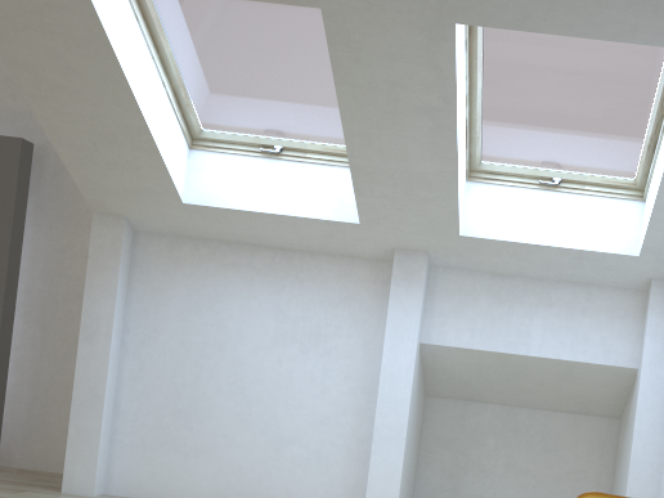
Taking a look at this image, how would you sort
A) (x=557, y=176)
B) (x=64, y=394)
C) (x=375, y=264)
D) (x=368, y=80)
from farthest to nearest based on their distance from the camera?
(x=64, y=394)
(x=375, y=264)
(x=557, y=176)
(x=368, y=80)

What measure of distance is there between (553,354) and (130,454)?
2.71 meters

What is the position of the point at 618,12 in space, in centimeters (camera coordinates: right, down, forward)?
(119, -98, 481)

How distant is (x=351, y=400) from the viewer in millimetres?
7085

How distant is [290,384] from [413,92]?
2322 mm

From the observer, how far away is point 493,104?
20.3ft

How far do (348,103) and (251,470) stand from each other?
100 inches

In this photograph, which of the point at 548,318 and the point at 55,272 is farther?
the point at 55,272

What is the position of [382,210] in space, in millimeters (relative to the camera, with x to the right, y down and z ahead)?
(292, -217, 6627)

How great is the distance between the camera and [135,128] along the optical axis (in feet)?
20.9

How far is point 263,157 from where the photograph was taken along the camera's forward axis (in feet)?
22.8

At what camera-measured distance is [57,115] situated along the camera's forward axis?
252 inches

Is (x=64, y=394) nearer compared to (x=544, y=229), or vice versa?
(x=544, y=229)

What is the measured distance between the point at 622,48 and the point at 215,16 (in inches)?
79.7

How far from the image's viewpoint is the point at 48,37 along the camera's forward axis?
5.82 m

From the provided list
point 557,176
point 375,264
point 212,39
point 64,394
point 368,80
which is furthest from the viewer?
point 64,394

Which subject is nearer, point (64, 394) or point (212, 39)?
point (212, 39)

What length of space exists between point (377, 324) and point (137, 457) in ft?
5.63

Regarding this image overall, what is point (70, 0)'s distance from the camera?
553cm

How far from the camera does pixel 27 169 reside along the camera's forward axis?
327 inches

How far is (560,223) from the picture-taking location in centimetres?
662

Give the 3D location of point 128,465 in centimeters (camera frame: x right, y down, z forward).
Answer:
(-127, 135, 727)

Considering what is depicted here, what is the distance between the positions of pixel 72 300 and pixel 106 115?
2375 millimetres
